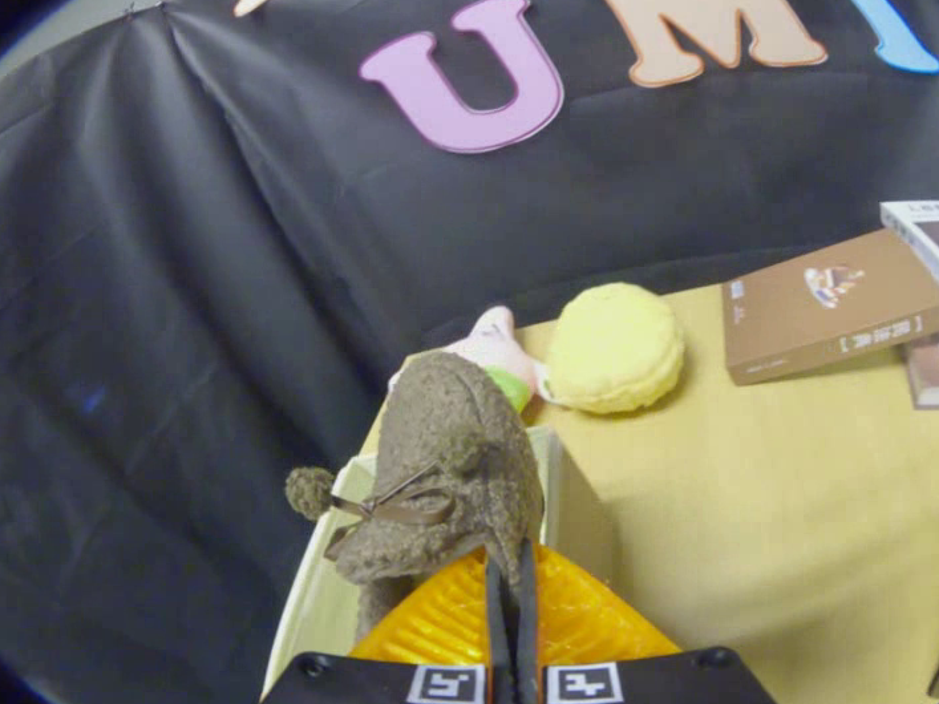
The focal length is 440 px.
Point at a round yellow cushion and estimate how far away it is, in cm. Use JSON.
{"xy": [615, 353], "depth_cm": 43.9}
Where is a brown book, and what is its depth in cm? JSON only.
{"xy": [845, 300], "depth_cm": 36.8}
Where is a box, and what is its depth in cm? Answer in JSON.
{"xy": [320, 613], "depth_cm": 24.1}
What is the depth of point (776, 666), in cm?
22.8
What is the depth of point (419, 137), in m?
0.620
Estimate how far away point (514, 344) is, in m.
0.557
